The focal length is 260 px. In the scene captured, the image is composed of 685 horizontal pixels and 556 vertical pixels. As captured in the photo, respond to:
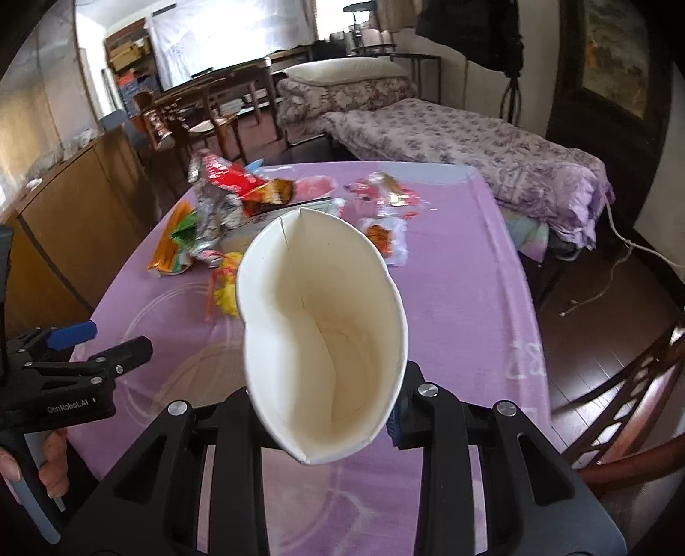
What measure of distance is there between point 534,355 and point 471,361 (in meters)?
0.054

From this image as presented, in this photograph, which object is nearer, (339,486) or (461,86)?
(339,486)

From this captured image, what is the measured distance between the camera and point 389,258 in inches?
8.58

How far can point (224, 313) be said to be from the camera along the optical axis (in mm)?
208

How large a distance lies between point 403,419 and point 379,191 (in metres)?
0.199

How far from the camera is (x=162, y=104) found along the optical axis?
32.46 inches

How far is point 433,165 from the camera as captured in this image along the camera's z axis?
344 millimetres

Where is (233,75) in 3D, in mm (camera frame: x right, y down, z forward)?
(-804, -1454, 1379)

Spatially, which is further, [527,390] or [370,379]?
[527,390]

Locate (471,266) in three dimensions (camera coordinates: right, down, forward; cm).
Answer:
(11.2, -0.7, 21.3)

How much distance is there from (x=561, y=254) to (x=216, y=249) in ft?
2.219

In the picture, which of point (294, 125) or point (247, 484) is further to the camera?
point (294, 125)

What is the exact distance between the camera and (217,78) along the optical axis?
133.7cm

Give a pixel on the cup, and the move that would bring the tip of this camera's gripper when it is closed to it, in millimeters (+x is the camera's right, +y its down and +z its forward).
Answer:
(321,334), offset (-11, -11, -19)

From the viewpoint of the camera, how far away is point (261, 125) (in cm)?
236.8

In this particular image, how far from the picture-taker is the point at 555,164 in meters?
0.444

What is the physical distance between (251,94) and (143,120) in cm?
163.9

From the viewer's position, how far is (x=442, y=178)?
318 mm
